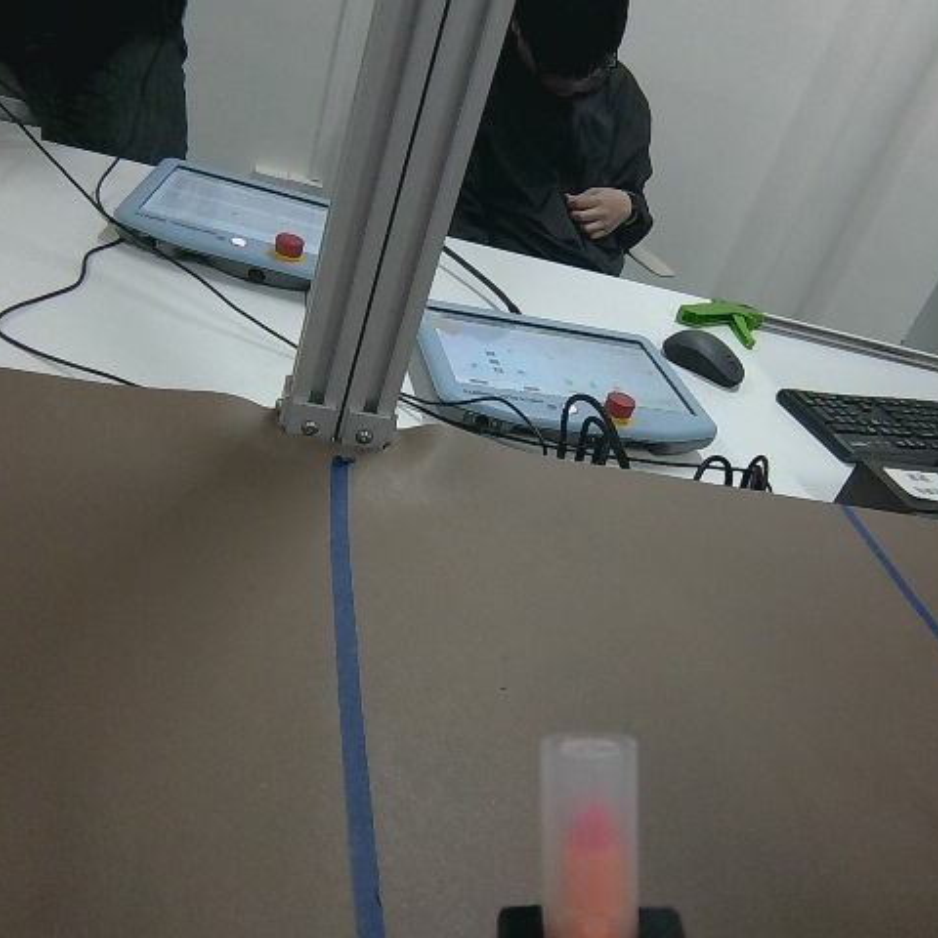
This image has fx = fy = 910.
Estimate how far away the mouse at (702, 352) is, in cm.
114.3
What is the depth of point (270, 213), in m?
1.026
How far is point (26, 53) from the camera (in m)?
1.243
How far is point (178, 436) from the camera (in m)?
0.514
